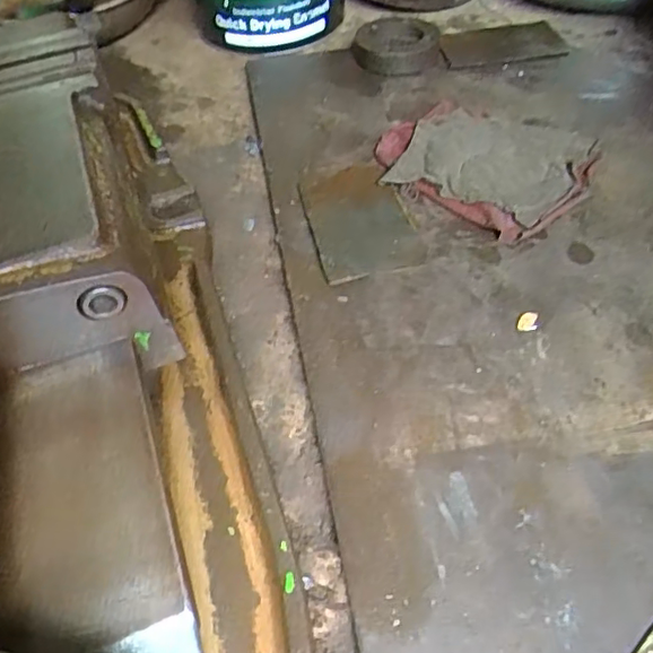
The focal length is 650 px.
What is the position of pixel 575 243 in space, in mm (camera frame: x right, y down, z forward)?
(175, -58, 461)

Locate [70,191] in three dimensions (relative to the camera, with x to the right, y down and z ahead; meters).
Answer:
(-0.130, -0.069, 0.332)

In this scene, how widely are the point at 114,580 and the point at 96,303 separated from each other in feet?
0.425

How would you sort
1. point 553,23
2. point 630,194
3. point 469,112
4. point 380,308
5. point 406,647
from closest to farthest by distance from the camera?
point 406,647 → point 380,308 → point 630,194 → point 469,112 → point 553,23

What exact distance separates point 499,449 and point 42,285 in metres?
0.247

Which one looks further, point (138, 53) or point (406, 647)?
point (138, 53)

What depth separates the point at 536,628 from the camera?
297 millimetres

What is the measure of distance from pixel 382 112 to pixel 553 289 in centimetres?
24.4

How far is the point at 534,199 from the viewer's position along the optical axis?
48.4cm

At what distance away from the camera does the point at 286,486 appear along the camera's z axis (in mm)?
365

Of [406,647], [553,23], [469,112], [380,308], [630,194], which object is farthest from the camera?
[553,23]

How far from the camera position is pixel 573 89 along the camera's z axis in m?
0.612

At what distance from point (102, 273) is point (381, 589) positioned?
0.198 meters

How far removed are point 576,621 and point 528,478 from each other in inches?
2.87

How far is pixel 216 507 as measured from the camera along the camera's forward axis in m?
0.333

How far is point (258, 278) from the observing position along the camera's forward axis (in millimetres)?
472

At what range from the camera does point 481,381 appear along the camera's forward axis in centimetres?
38.6

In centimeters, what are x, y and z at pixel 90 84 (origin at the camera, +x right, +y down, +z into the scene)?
(-14.6, -15.1, 40.6)

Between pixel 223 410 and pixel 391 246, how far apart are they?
173mm

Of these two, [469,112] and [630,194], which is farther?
[469,112]

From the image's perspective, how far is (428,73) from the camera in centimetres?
61.6

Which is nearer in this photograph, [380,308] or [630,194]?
[380,308]

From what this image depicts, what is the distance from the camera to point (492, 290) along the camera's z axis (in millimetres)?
433
